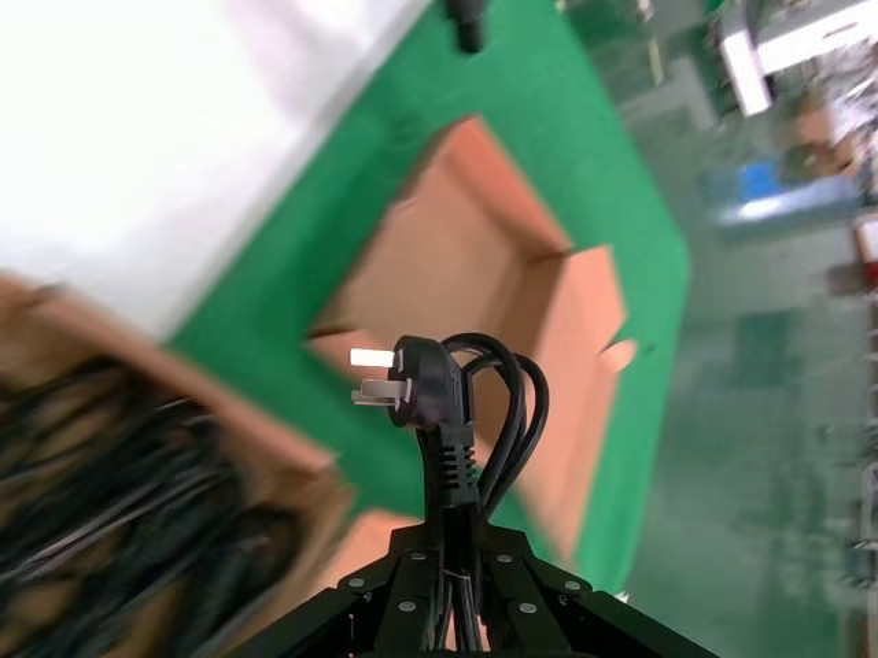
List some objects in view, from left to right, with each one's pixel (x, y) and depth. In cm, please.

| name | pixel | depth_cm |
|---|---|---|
| cardboard box of cables | [44, 333] | 27.5 |
| cardboard box of cables | [467, 244] | 51.6 |

